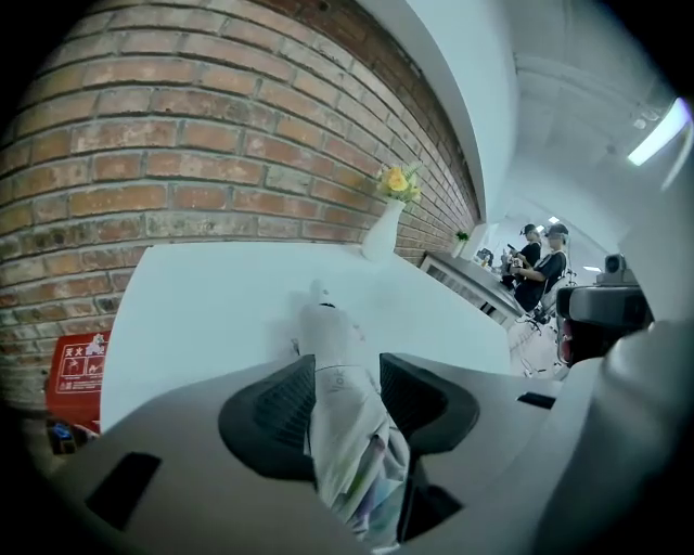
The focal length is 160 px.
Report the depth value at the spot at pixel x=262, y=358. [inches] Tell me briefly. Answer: 6.1in from the camera.
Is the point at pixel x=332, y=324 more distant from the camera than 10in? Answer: no
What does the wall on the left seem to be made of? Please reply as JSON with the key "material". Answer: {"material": "brick"}
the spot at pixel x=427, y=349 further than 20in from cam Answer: no
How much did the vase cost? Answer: The photo gives no way to tell what it cost.
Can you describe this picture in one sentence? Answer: A fisheye view shows a gripper with dark jaws around a pale, fabric-like item over a white surface, with a vase of flowers by a brick wall and two people in dark shirts and caps in the background.
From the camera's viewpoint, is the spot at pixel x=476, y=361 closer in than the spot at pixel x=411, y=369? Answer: no
